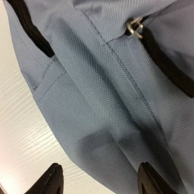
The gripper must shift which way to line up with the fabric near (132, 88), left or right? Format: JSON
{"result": "right"}
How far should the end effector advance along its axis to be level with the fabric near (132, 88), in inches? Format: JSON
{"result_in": 1.4}
